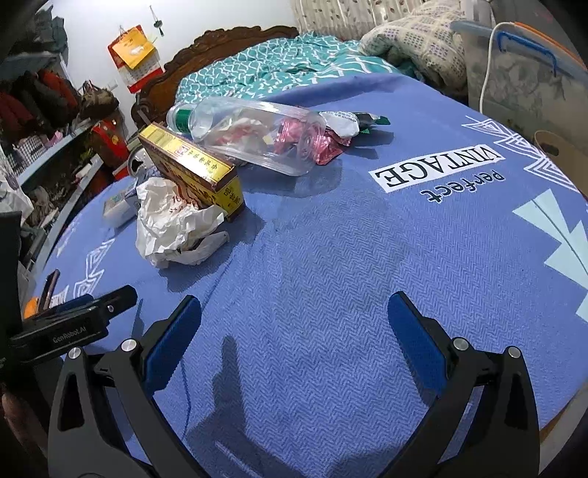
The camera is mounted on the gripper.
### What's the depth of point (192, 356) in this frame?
Looks like 4.8 inches.

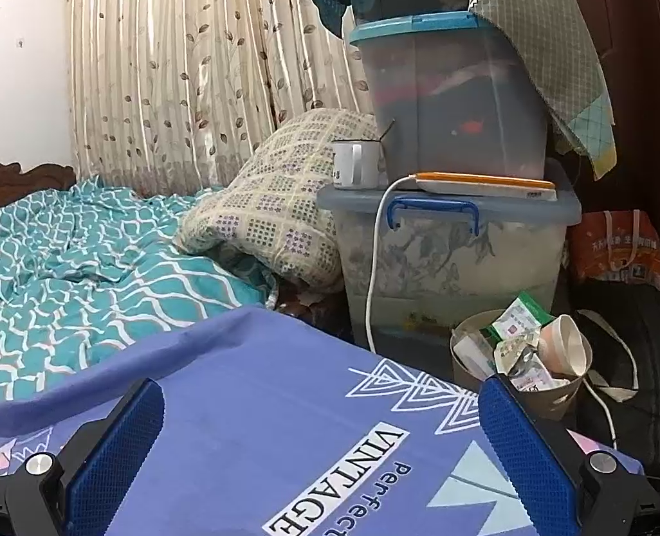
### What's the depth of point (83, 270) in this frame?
Looks like 40.0 inches.

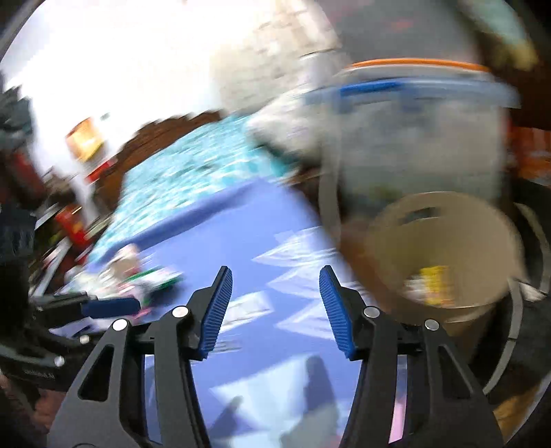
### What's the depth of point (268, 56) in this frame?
Looks like 47.2 inches.

